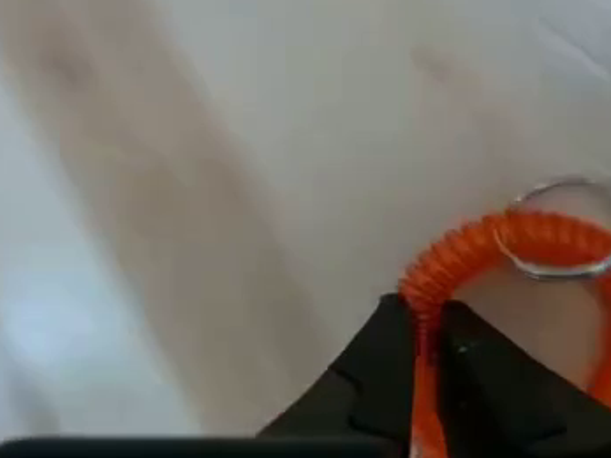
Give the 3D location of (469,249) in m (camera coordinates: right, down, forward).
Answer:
(0.030, 0.004, 0.102)

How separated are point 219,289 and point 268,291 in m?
0.011

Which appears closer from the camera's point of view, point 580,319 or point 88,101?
point 580,319

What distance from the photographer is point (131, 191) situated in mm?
128

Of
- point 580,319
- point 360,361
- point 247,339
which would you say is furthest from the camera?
point 247,339

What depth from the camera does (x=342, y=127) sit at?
0.111 m

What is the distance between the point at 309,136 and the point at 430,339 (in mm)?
46

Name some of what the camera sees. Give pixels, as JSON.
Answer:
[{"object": "metal ring", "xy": [580, 229]}]

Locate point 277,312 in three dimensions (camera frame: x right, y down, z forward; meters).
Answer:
(-0.006, 0.018, 0.122)

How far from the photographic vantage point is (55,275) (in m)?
0.138

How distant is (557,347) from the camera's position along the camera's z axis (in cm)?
10.3

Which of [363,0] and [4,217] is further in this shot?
[4,217]

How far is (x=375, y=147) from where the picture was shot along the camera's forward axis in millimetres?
110

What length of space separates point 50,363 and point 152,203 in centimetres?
4.9

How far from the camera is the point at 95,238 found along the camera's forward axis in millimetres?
133

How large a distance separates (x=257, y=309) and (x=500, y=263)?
51 mm

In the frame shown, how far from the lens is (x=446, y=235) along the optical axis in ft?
0.349

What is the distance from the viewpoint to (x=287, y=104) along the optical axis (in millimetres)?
114
